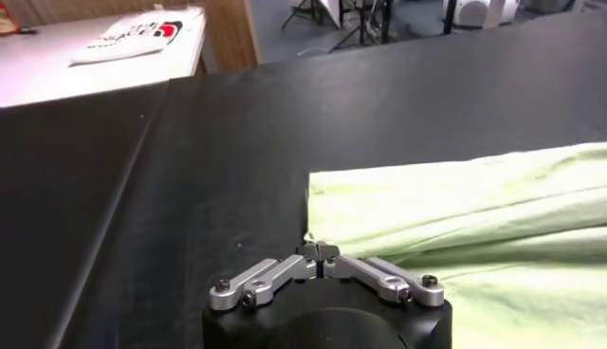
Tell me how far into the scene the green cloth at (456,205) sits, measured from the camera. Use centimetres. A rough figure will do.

27 cm.

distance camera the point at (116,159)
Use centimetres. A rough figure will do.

38 cm.

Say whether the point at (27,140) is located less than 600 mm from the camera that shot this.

Yes.

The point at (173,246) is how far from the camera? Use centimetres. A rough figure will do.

27 cm.

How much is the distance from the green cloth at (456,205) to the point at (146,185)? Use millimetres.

314 mm.

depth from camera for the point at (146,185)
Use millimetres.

339 mm.

